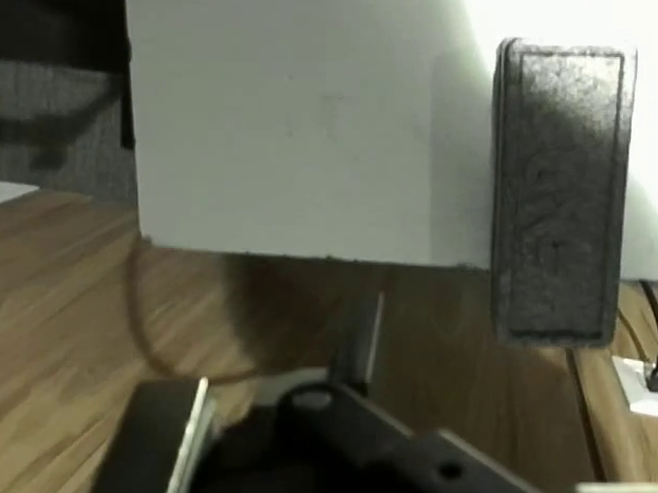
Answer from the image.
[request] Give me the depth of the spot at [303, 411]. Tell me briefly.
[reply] 11.2 cm from the camera.
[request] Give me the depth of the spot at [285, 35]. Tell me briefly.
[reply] 33.0 cm from the camera.
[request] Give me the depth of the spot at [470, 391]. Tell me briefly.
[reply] 88.0 cm from the camera.
